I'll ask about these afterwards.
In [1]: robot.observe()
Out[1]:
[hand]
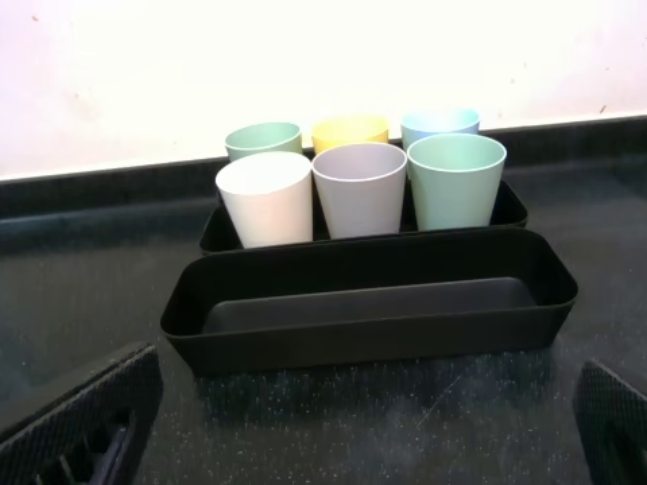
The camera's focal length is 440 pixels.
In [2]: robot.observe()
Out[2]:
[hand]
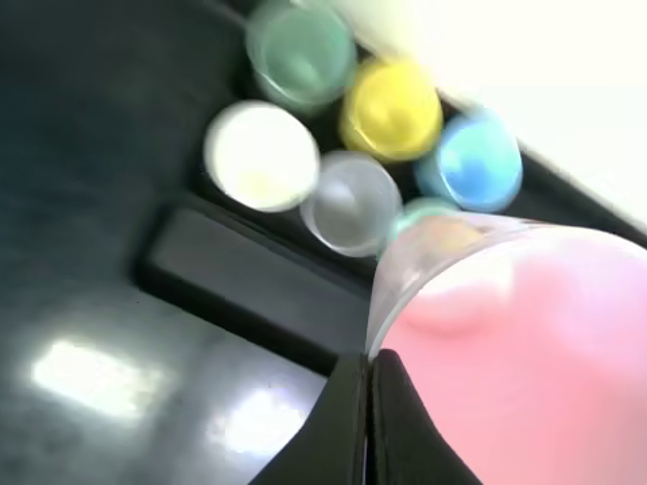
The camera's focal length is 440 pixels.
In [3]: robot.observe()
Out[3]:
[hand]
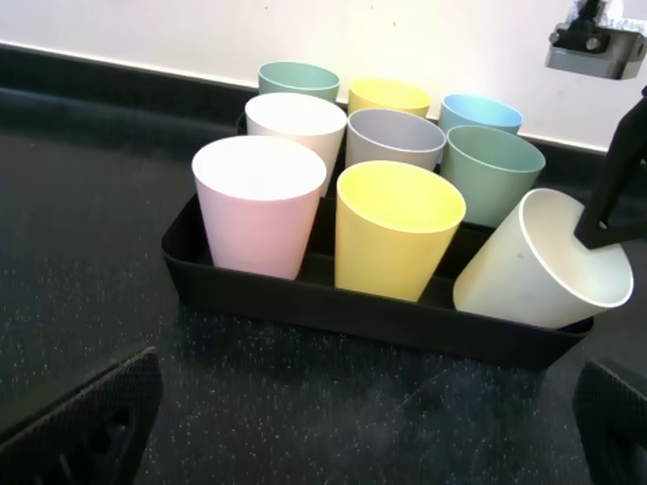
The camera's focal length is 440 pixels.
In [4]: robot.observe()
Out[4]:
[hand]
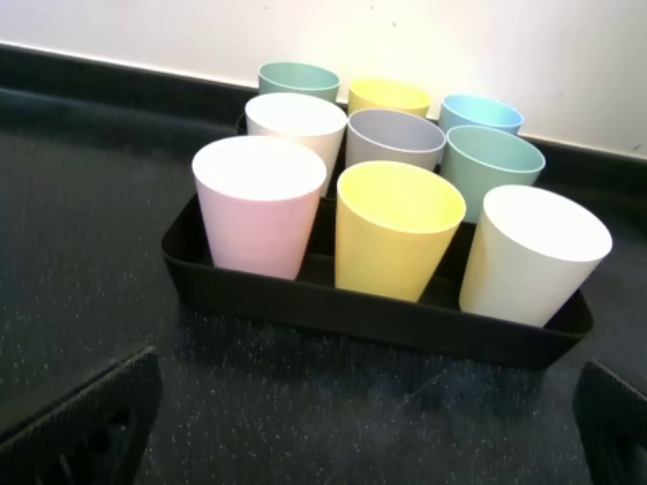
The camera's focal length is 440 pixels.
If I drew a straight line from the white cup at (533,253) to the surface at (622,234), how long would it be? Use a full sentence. The white cup at (533,253) and the surface at (622,234) are 26.3 cm apart.
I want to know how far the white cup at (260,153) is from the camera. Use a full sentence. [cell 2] The range from the camera to the white cup at (260,153) is 33.2 cm.
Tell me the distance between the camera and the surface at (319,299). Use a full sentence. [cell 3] The distance from the camera to the surface at (319,299) is 25.8 cm.
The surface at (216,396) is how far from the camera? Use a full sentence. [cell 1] The surface at (216,396) is at a depth of 27.8 cm.
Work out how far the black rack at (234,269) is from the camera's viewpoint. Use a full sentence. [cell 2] Measured from the camera, the black rack at (234,269) is 40.0 cm away.
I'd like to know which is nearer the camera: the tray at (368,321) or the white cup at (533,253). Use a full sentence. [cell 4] Between the white cup at (533,253) and the tray at (368,321), the nearer to the camera turns out to be the white cup.
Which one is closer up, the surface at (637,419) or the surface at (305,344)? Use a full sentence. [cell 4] Depth-wise, of the surface at (637,419) and the surface at (305,344), the nearer is the surface at (637,419).
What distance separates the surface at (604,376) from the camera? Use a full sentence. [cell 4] Along the camera's viewing axis, the surface at (604,376) is 8.5 cm out.
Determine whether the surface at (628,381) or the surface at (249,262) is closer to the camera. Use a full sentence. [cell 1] Checking the surface at (628,381) against the surface at (249,262), the one with less depth is the surface at (628,381).
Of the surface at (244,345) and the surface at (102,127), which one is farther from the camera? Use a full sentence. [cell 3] Of the two, the surface at (102,127) and the surface at (244,345), the farther is the surface at (102,127).
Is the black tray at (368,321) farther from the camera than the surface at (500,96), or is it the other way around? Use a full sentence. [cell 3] Of the black tray at (368,321) and the surface at (500,96), the more distant from the viewpoint is the surface at (500,96).
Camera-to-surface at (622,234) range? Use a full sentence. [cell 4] The range from the camera to the surface at (622,234) is 41.3 cm.
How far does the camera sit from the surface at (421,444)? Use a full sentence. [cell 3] The surface at (421,444) is at a depth of 22.3 cm.
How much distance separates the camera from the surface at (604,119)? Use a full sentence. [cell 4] In camera coordinates, the surface at (604,119) has a depth of 44.7 cm.
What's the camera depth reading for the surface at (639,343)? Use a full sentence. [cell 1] The estimated depth of the surface at (639,343) from the camera is 26.6 cm.
